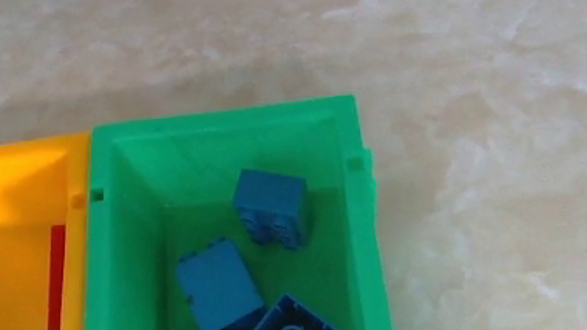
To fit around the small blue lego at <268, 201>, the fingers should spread 3.3 cm.
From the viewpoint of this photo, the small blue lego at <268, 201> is 28.3 cm away.
